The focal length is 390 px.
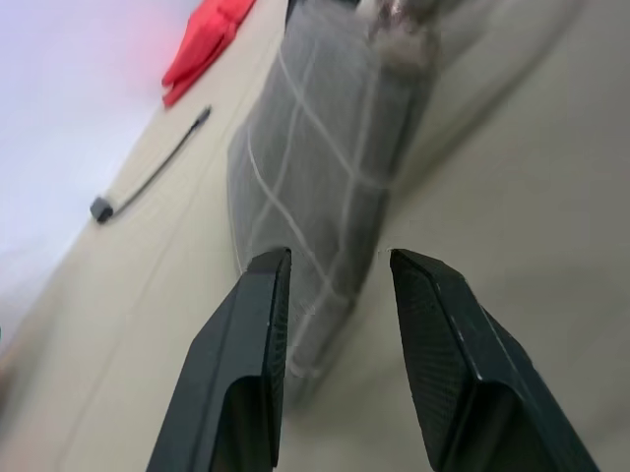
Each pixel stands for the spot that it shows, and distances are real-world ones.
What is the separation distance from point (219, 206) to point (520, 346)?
0.232 m

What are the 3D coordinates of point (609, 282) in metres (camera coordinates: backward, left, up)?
(-0.081, -0.065, -0.009)

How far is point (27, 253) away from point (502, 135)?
24.84 inches

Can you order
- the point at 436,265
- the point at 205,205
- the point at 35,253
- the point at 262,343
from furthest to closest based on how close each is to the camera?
the point at 35,253
the point at 205,205
the point at 436,265
the point at 262,343

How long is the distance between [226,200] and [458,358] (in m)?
0.223

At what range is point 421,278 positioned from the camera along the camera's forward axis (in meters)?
0.082

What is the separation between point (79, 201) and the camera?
0.599 meters

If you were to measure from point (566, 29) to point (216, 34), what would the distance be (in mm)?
542

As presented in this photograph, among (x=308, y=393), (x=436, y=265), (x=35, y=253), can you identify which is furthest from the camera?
(x=35, y=253)

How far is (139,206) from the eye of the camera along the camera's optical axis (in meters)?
0.431

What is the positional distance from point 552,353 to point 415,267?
1.29 inches

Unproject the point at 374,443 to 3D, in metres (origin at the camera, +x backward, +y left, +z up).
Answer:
(-0.089, -0.016, -0.048)

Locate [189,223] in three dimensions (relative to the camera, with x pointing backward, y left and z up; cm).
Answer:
(-29.5, 9.0, 1.3)

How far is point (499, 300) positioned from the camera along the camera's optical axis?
8.9 centimetres

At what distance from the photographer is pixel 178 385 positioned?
0.198 ft

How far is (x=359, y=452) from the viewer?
0.092 meters

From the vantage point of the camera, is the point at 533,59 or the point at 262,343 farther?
the point at 533,59

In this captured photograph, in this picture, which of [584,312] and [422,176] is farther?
[422,176]

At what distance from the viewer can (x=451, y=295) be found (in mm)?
74

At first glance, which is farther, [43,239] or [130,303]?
[43,239]

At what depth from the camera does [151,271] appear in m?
0.298

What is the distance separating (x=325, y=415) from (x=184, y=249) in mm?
195

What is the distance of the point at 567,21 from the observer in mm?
131
